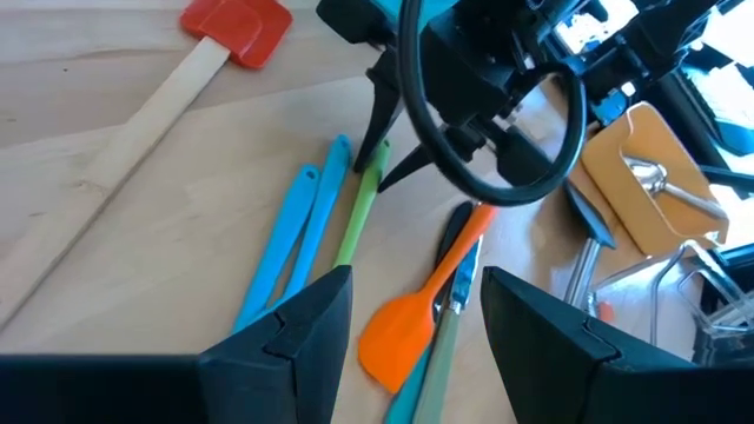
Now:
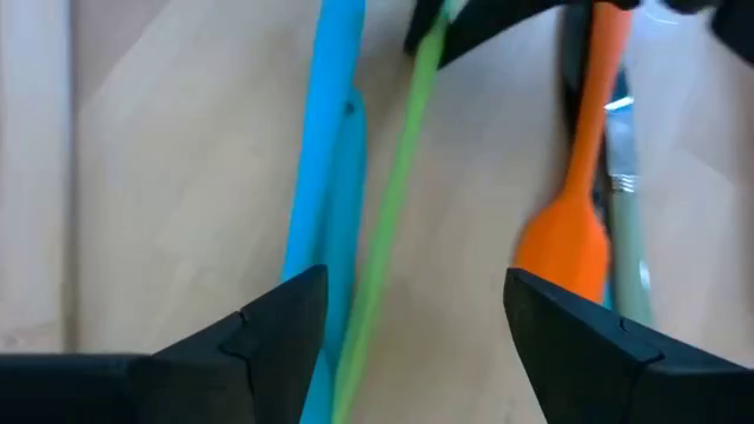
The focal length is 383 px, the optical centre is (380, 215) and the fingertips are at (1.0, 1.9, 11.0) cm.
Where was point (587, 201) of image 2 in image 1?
[431, 301]
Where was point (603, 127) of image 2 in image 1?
[456, 268]
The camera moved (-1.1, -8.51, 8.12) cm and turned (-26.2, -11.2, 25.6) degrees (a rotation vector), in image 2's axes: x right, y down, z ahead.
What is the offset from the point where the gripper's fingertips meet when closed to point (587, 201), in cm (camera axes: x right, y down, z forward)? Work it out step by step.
Match in image 1: (431, 301)
Lens distortion: small
With the camera's turn undone = (431, 301) rotated by (26.2, 11.2, -25.6) degrees = (505, 77)
Shift in y = 77 − 201 = -124 px
Pixels from centre = 77 − 215 = -138 px
Depth = (focal length × move down − pixels from centre × move ahead) / shift = (383 × (-8.51) − (-138) × 8.12) / (-124) = (-3259.33 − (-1120.56)) / (-124) = -2138.77 / (-124) = 17.2 cm
Right of the camera = (x − centre x) × depth / focal length = (587 − 380) × 17.2 / 383 = 9.3 cm
Down from the camera = (y − centre y) × depth / focal length = (201 − 215) × 17.2 / 383 = -0.6 cm
From the fingertips = (right, down, depth) − fingertips = (9.3, -0.6, 17.2) − (1.0, 1.9, 11.0) = (8.3, -2.5, 6.2) cm
Is that point where the fingertips would close? no
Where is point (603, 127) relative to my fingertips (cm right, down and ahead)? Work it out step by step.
Match in image 1: (456, 268)
Lens distortion: small
With the camera's turn undone = (456, 268) rotated by (26.2, 11.2, -25.6) degrees = (520, 28)
Shift in y = 28 − 127 = -99 px
Pixels from centre = 28 − 215 = -187 px
Depth = (focal length × move down − pixels from centre × move ahead) / shift = (383 × (-8.51) − (-187) × 8.12) / (-99) = (-3259.33 − (-1518.44)) / (-99) = -1740.89 / (-99) = 17.6 cm
Right of the camera ≈ 10.4 cm
Down from the camera ≈ -4.1 cm
From the fingertips = (right, down, depth) − fingertips = (10.4, -4.1, 17.6) − (1.0, 1.9, 11.0) = (9.4, -6.0, 6.6) cm
Is that point where the fingertips would close? no
